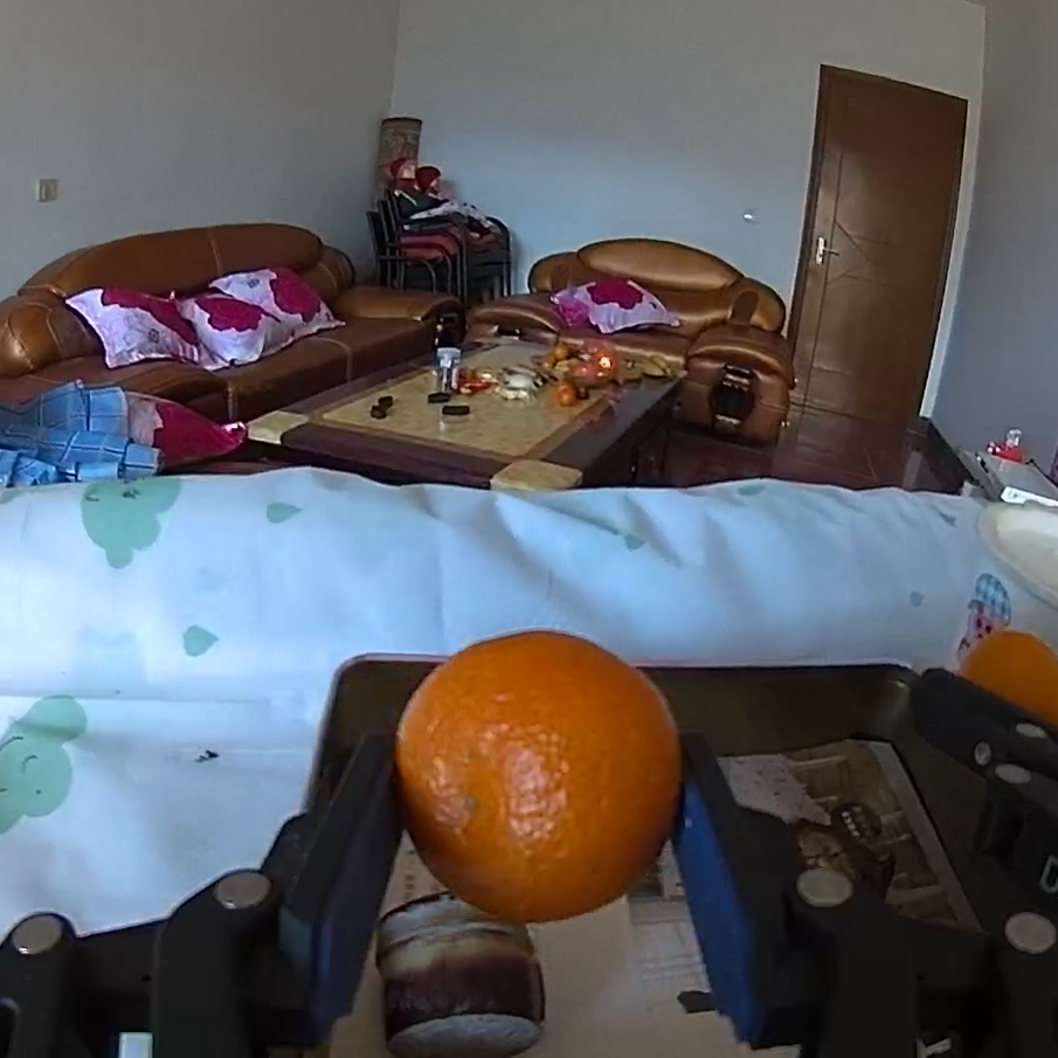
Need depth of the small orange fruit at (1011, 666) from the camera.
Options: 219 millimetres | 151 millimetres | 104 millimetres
151 millimetres
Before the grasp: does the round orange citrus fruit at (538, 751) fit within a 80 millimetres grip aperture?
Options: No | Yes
Yes
